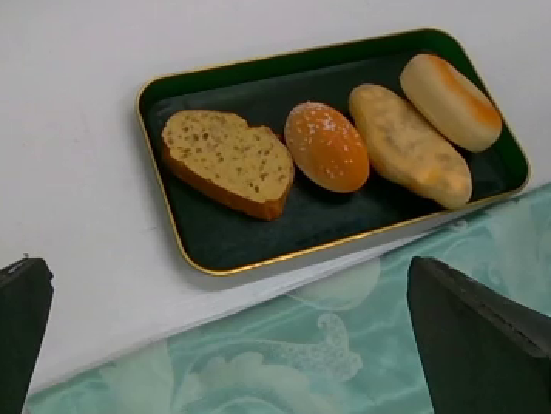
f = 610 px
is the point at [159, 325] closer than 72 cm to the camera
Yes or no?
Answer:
Yes
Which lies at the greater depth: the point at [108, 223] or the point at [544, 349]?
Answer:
It's the point at [108, 223].
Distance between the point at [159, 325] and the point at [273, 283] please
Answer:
It's about 9.1 cm.
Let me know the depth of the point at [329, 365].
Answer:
It's 43.9 cm away.
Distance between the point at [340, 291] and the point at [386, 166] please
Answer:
I get 10.8 cm.
